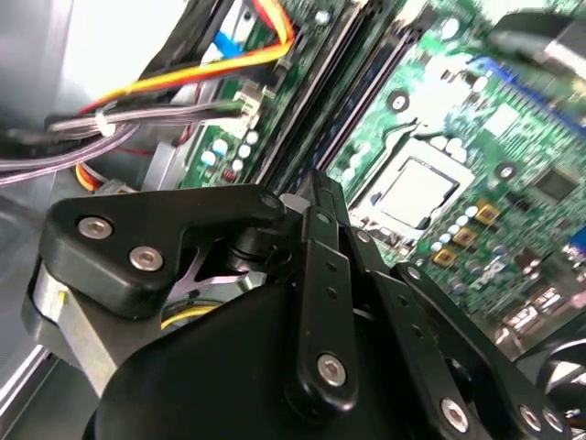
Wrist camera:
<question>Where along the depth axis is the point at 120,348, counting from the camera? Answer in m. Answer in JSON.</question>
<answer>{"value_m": 0.067}</answer>
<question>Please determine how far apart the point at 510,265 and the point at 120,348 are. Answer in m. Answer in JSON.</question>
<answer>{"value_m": 0.245}</answer>
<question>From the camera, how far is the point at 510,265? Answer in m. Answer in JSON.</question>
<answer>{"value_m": 0.237}</answer>
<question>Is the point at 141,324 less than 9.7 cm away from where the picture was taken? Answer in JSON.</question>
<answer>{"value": true}</answer>
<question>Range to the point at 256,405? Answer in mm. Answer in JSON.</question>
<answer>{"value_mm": 60}</answer>
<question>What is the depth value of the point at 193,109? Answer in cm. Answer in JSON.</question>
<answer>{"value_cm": 14.9}</answer>
